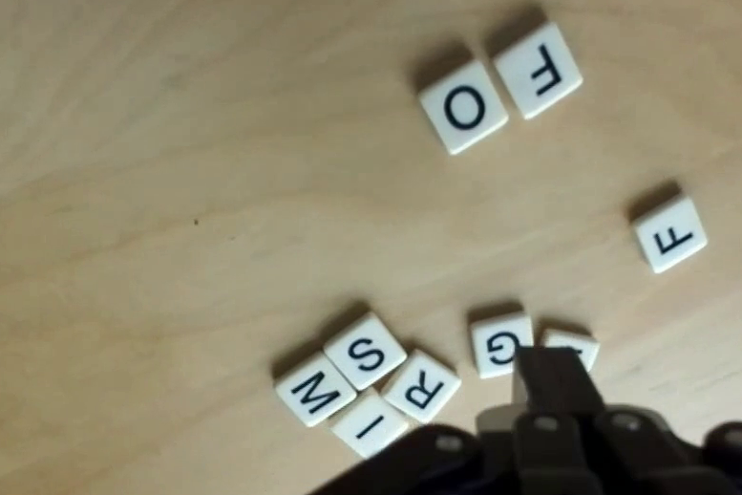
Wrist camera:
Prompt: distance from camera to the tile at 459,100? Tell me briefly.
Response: The z-distance from the camera to the tile at 459,100 is 19 centimeters.

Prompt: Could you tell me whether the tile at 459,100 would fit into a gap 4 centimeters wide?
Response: yes

